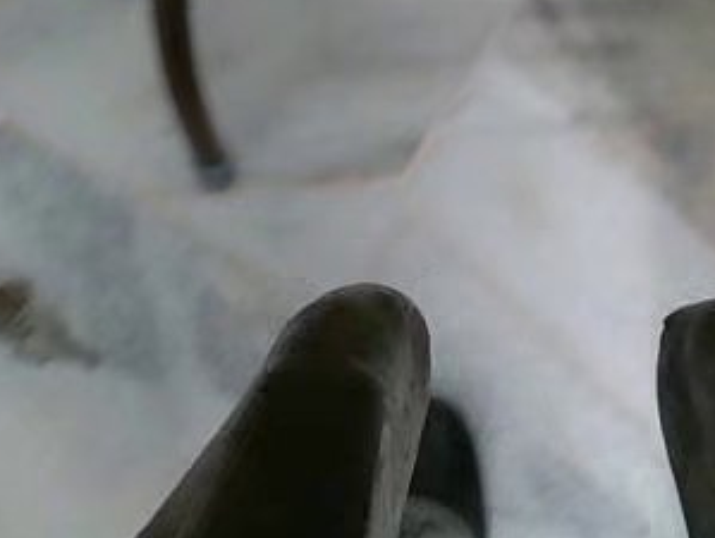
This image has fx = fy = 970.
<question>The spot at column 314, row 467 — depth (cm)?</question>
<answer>Estimated at 6.5 centimetres.</answer>
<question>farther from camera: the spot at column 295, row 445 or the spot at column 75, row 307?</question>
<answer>That's the spot at column 75, row 307.</answer>
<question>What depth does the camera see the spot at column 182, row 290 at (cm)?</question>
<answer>Roughly 65.9 centimetres from the viewpoint.</answer>
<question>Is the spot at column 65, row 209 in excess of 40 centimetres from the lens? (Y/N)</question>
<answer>Y</answer>
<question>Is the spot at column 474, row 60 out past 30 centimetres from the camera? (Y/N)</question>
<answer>Y</answer>
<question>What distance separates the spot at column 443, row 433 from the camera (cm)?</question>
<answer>Roughly 62.8 centimetres.</answer>
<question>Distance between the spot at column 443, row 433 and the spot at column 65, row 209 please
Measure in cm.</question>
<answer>Close to 29.3 centimetres.</answer>
